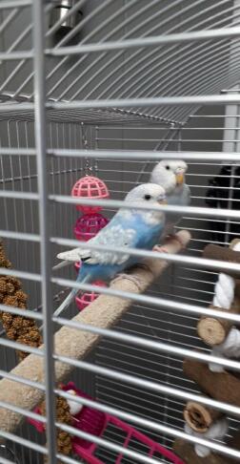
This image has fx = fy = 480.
Question: Could you estimate how far the blue budgie at 120,237 is from the camera? No need to be exact.
Answer: 46 cm

Question: hey which is further back, the white budgie at 172,188 or the pink plastic toy at 90,192
Answer: The white budgie

Question: Measure the white budgie at 172,188 to the pink plastic toy at 90,192, straight line. No need to be exact.
Answer: 12 cm

Question: Taking the surface at 108,267 as the closer one, how much farther is the surface at 62,179? No need to be exact.
Answer: 14 cm

Question: How far away does the surface at 169,177 sit from the point where this was shot? No need to be exact.
Answer: 54 cm

Question: Can you tell if the surface at 207,371 is more than 20 cm away from the camera? True or false?
Answer: True

Question: I'd like to know the distance between the blue budgie at 120,237 and the surface at 108,267. No need to be exact.
Answer: 3 cm

